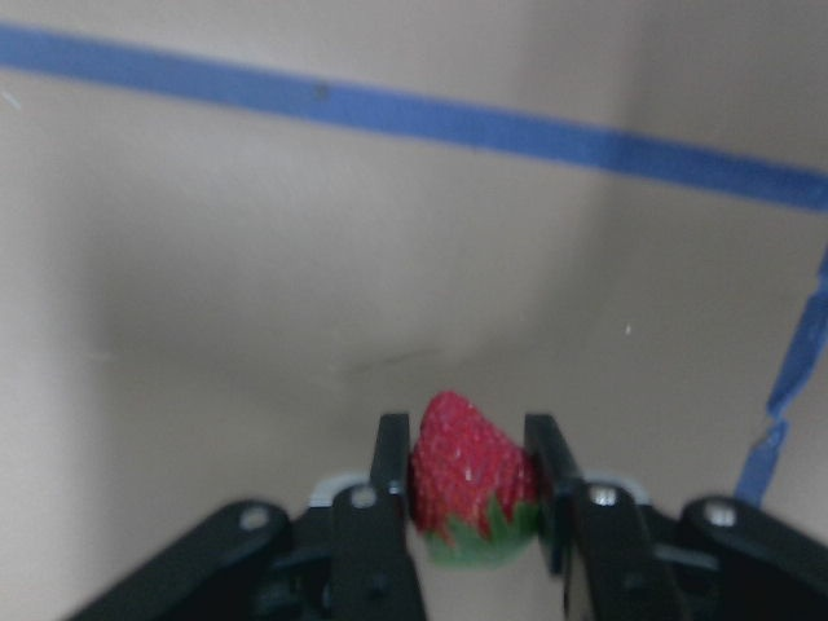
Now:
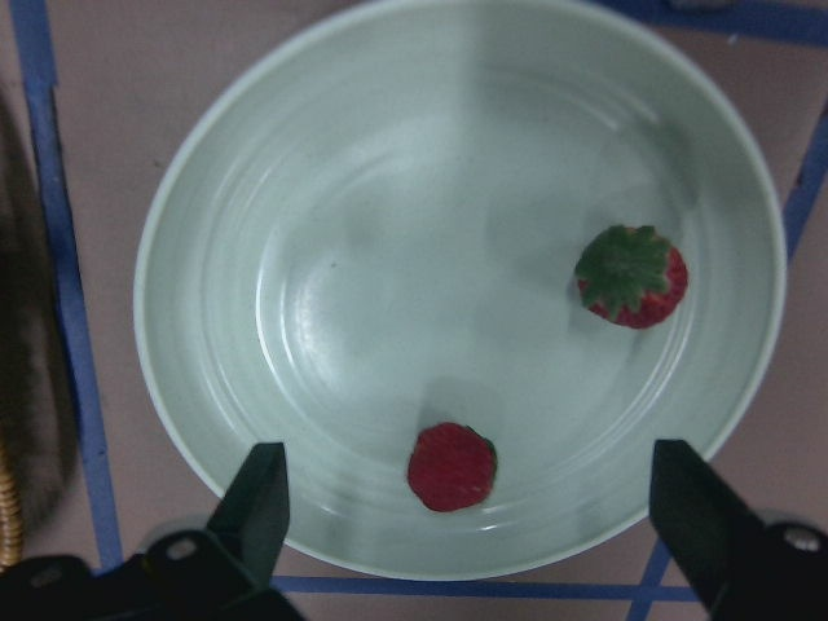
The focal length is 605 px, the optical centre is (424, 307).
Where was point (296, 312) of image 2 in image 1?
out of view
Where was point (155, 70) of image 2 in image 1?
out of view
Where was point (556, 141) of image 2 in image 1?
out of view
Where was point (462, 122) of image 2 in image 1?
out of view
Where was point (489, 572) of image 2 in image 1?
out of view
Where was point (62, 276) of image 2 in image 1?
out of view
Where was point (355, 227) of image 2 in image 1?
out of view
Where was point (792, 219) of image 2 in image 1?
out of view
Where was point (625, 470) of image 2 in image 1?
out of view
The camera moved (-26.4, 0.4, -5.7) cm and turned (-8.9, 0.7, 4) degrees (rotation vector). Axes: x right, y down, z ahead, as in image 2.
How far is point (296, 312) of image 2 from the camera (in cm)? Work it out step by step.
Same point in image 1: out of view, so can't triangulate
Estimated depth ≈ 19.9 cm
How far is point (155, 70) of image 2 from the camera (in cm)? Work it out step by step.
Same point in image 1: out of view, so can't triangulate
Estimated depth ≈ 17.1 cm
